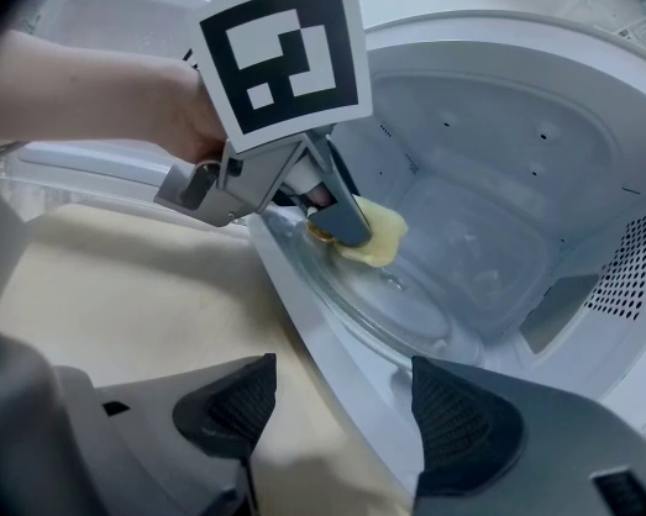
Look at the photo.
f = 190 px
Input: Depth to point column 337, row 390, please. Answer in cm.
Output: 9.7 centimeters
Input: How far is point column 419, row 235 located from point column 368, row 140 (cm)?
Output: 18.7 centimeters
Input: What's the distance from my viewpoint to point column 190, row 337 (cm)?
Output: 11.1 centimeters
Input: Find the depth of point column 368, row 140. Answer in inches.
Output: 9.7 inches
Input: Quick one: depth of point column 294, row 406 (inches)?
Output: 4.0 inches
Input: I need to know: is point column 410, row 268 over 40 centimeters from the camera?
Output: no
